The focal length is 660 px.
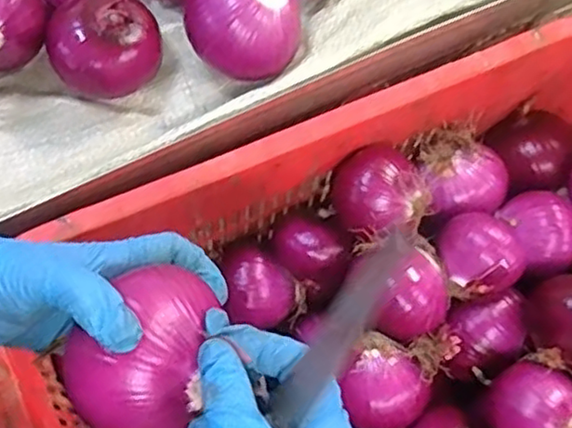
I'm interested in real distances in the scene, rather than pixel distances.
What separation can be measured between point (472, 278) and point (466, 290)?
1.1cm

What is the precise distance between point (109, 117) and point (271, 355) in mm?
302

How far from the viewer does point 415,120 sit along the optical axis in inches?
23.27

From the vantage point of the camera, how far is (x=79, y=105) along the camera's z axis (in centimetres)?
53.0

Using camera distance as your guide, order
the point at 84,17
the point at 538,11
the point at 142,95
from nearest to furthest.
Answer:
the point at 84,17, the point at 142,95, the point at 538,11

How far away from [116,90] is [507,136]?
375 millimetres

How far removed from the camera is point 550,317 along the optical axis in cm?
55.8

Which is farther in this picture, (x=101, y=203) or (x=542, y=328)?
(x=542, y=328)

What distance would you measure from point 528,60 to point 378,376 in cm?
30.1

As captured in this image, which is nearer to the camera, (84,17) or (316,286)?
(84,17)

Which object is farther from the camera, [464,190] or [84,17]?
[464,190]

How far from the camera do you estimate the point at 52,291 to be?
28.9 centimetres

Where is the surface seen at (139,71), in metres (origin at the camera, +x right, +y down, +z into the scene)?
(-0.118, -0.115, 0.522)

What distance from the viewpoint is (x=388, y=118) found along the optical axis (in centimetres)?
56.0

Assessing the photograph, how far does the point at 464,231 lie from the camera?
1.880ft

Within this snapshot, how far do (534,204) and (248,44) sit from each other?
288 millimetres

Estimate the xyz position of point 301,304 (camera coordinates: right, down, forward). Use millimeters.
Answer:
(14, 86, 639)

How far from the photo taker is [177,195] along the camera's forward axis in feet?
1.674

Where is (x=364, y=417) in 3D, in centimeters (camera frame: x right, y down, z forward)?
(6.3, 16.8, 56.2)

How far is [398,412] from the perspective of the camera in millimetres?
565

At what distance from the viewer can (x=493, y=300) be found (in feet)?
1.927

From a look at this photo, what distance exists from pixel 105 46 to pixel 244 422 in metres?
0.324

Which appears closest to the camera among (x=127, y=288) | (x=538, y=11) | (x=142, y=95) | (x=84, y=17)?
(x=127, y=288)
